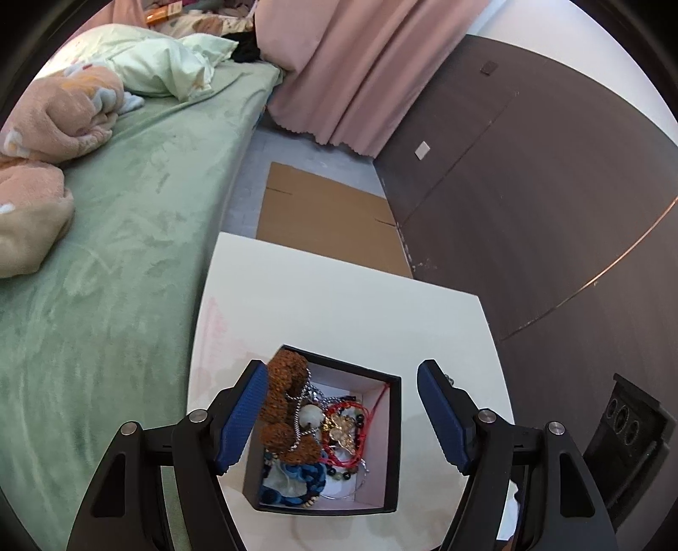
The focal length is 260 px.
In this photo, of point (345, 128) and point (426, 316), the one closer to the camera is point (426, 316).
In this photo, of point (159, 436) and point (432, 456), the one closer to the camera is point (159, 436).
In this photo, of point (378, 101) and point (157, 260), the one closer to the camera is point (157, 260).
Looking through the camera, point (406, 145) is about 129.9 centimeters away.
